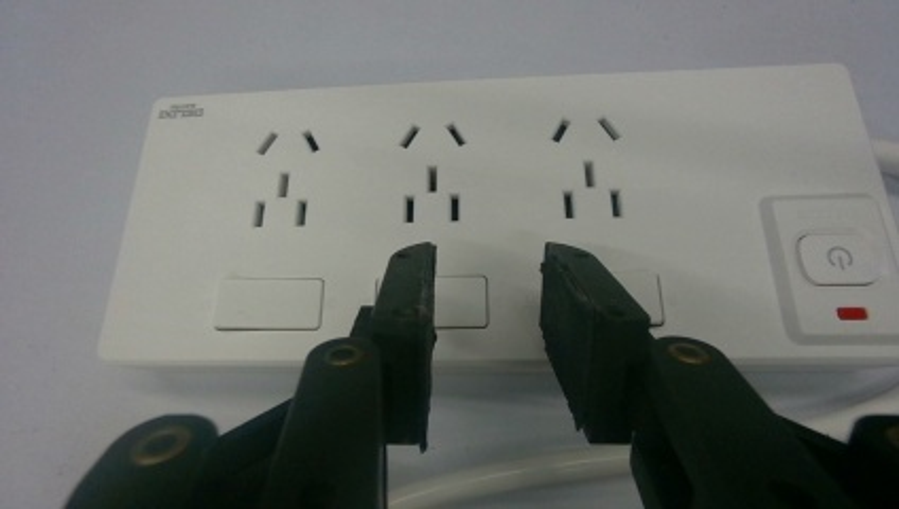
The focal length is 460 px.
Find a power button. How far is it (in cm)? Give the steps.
Pixel: (838, 257)
Edge pixels: (838, 234), (838, 285)
Size in pixels = 285 − 234 = 51 px
True size ≈ 1.3 cm
Depth = focal length × true size / size in pixels = 460 × 1.3 / 51 = 11.7 cm
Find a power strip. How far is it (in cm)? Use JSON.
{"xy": [698, 172], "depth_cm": 12.6}
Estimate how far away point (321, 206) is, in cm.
13.3
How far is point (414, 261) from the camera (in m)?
0.09
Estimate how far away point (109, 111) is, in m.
0.18
